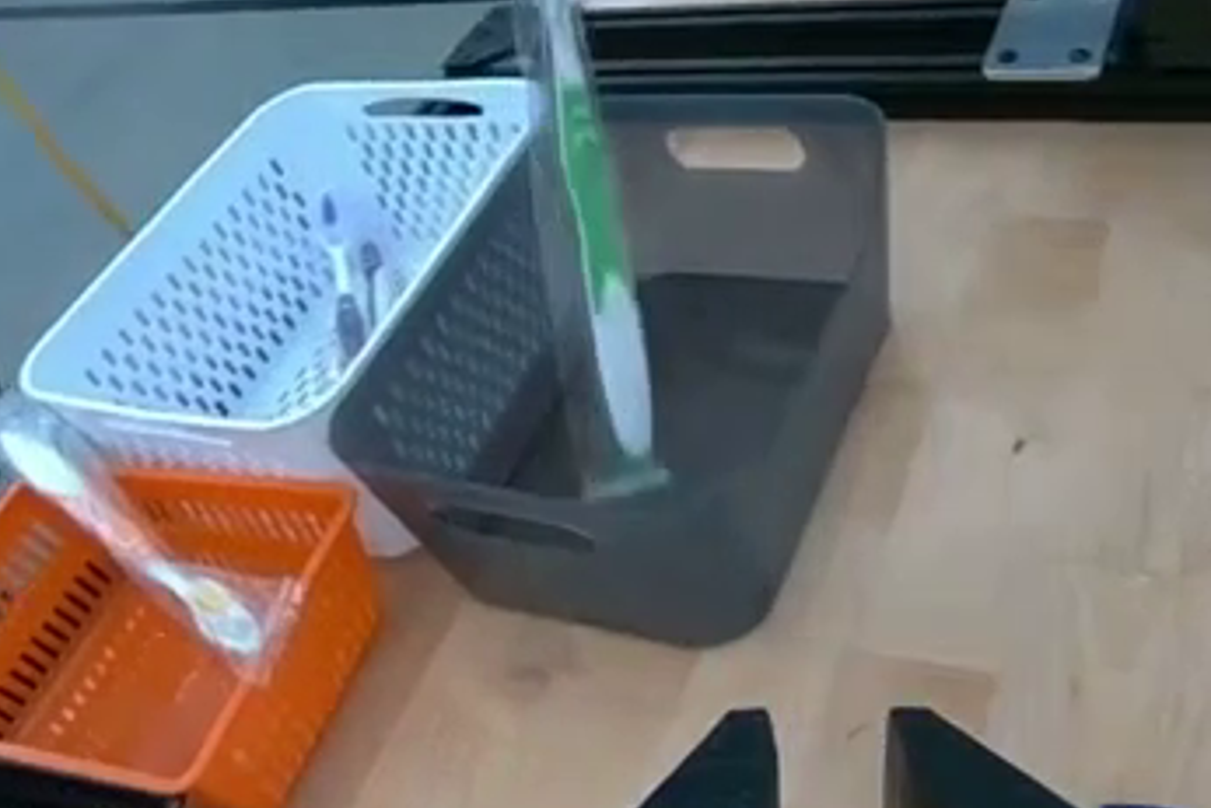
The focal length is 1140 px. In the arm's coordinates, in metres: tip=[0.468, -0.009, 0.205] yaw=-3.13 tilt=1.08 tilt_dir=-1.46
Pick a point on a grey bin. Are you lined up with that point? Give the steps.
Grey bin: at (656, 561)
Where the gripper would land, going straight down: below the picture
Gap right in the picture ≈ -0.055 m
Gap up in the picture ≈ 0.155 m
Picture right, in the arm's axes = (cos(yaw), sin(yaw)) = (cos(-3.13), sin(-3.13)) = (-1.000, -0.012)
Picture up, in the arm's axes = (-sin(yaw), cos(yaw)) = (0.012, -1.000)
Move = gap right * picture right + gap up * picture up = -0.055 * (-1.000, -0.012) + 0.155 * (0.012, -1.000) = (0.057, -0.154) m
Goal = tip + move = (0.468, -0.009) + (0.057, -0.154) = (0.525, -0.163) m
Length of the move = sqrt(0.057^2 + (-0.154)^2) = 0.164 m
Lined up (within 0.02 m)? 0.164 >= 0.02, so no
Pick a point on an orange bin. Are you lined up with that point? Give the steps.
Orange bin: at (43, 673)
Where the gripper would land, going straight down: below the picture
Gap right in the picture ≈ -0.305 m
Gap up in the picture ≈ 0.186 m
Picture right, in the arm's axes = (cos(yaw), sin(yaw)) = (cos(-3.13), sin(-3.13)) = (-1.000, -0.012)
Picture up, in the arm's axes = (-sin(yaw), cos(yaw)) = (0.012, -1.000)
Move = gap right * picture right + gap up * picture up = -0.305 * (-1.000, -0.012) + 0.186 * (0.012, -1.000) = (0.307, -0.182) m
Goal = tip + move = (0.468, -0.009) + (0.307, -0.182) = (0.775, -0.191) m
Length of the move = sqrt(0.307^2 + (-0.182)^2) = 0.357 m
Lined up (within 0.02 m)? 0.357 >= 0.02, so no
